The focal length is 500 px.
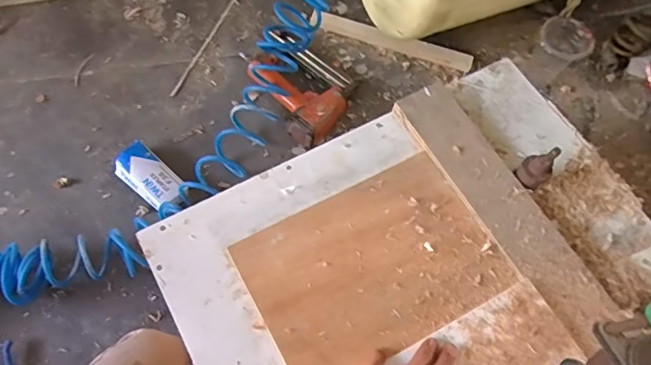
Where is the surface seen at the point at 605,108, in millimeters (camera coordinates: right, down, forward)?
(515, -136, 973)

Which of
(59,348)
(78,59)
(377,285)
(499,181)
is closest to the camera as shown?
(377,285)

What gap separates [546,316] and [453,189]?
173 millimetres

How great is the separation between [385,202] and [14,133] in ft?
2.196

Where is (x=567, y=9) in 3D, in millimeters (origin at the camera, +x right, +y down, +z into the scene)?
(458, -328, 1004)

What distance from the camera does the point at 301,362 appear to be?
51.8cm

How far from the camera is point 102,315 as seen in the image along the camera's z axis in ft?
2.399

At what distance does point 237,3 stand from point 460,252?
2.280 ft

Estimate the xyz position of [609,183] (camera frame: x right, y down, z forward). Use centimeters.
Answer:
(35.2, 0.2, 65.3)

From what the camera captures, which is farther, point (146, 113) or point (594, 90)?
point (594, 90)

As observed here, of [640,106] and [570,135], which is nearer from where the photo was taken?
[570,135]

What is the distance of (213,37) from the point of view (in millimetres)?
957

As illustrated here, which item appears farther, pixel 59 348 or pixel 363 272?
pixel 59 348

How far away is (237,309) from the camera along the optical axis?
21.48 inches

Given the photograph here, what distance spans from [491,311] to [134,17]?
2.732ft

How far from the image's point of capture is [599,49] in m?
1.027

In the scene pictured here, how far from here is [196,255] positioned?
56.5cm

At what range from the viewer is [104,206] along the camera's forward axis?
81.3cm

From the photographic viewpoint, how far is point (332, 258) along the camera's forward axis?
1.868 feet

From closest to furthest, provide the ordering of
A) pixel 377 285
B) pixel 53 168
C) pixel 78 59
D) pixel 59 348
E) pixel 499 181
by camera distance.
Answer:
1. pixel 377 285
2. pixel 499 181
3. pixel 59 348
4. pixel 53 168
5. pixel 78 59

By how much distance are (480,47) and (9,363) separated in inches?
38.38

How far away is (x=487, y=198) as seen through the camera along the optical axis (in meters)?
0.613

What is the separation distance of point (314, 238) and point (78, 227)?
0.461 metres
